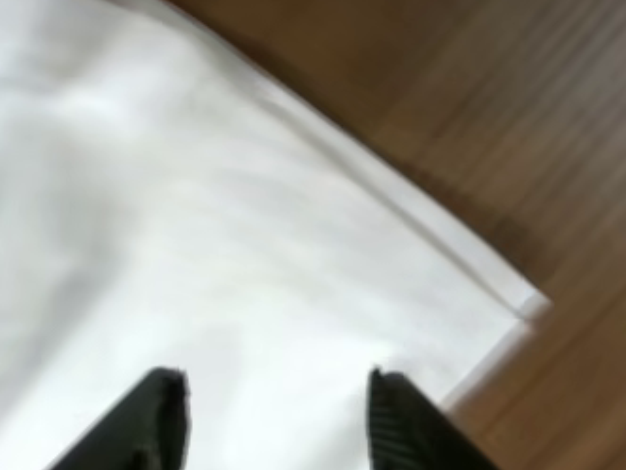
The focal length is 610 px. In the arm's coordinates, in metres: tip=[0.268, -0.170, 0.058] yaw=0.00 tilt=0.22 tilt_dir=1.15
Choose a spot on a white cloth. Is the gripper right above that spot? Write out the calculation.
White cloth: pixel (21, 202)
Going straight down, the gripper lands at: (254, 242)
Offset right in the image ≈ -0.061 m
Offset up in the image ≈ 0.011 m
Image right, in the arm's axes = (cos(yaw), sin(yaw)) = (cos(0.00), sin(0.00)) = (1.000, 0.000)
Image up, in the arm's axes = (-sin(yaw), cos(yaw)) = (0.000, 1.000)
Move = offset right × image right + offset up × image up = -0.061 × (1.000, 0.000) + 0.011 × (0.000, 1.000) = (-0.061, 0.011) m
Goal = tip + move = (0.268, -0.170) + (-0.061, 0.011) = (0.207, -0.159) m
Distance to move = √((-0.061)² + 0.011²) = 0.062 m
Lined up (within 0.02 m)? 0.062 ≥ 0.02, so no
